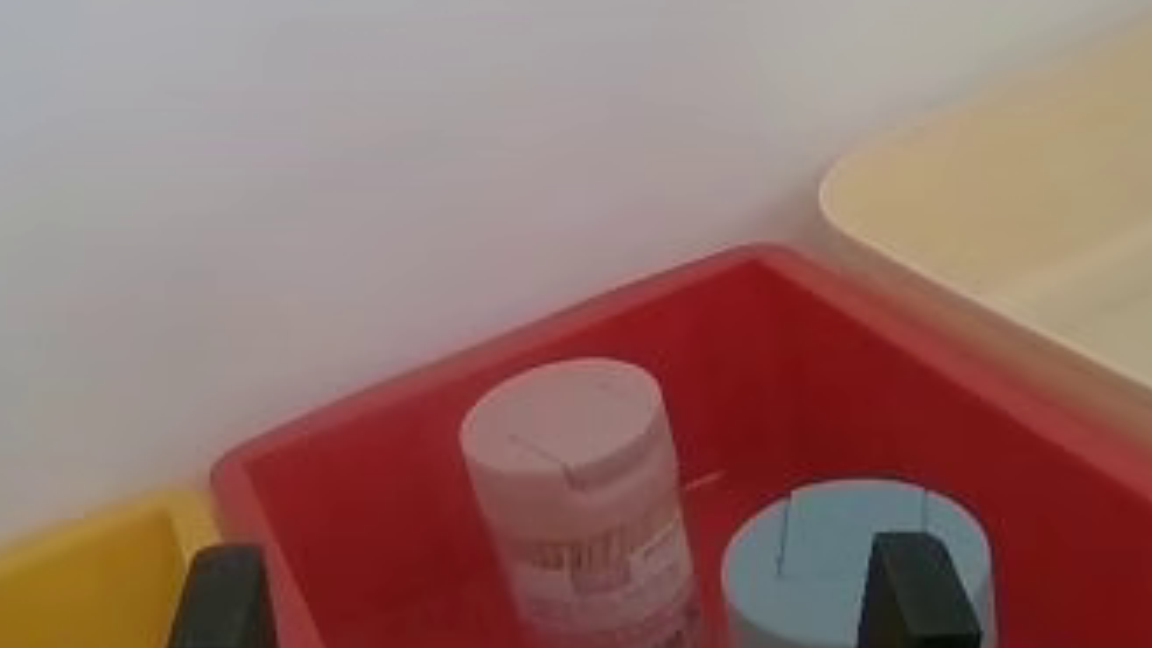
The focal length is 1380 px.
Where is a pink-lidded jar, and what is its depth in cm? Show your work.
Pixel: (568, 446)
Endpoints: (501, 563), (680, 514)
Size in pixels = √((680 − 501)² + (563 − 514)²) = 186 px
Actual size ≈ 4.4 cm
Depth = focal length × actual size / size in pixels = 1380 × 4.4 / 186 = 32.6 cm
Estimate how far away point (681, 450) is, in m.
0.42
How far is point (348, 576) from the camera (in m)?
0.39
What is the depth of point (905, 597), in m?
0.16
